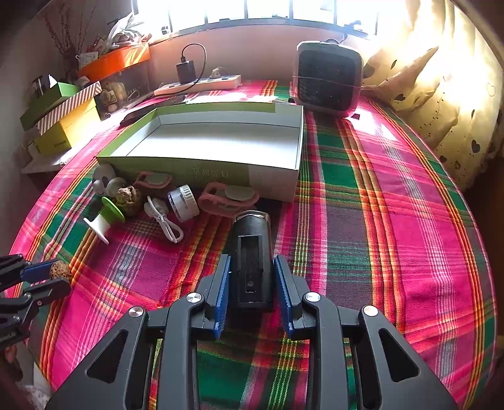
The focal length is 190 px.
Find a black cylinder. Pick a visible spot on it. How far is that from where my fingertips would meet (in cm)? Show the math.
Where the fingertips would meet: pixel (251, 265), depth ~ 12.9 cm
Black cylinder: pixel (251, 278), depth ~ 10.3 cm
Forward = object depth - fingertip depth = 10.3 - 12.9 = -2.6 cm
Right of the fingertips ~ 0.0 cm
Down from the fingertips ~ 0.0 cm
Total distance = sqrt(forward**2 + right**2 + down**2) = sqrt((-2.6)**2 + 0.0**2 + 0.0**2) = 2.6 cm
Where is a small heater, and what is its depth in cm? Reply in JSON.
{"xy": [328, 71], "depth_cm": 22.8}
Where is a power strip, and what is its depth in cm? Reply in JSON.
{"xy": [226, 81], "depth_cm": 41.2}
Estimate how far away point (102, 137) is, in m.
0.320
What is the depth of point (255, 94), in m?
0.378
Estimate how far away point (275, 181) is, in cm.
14.9
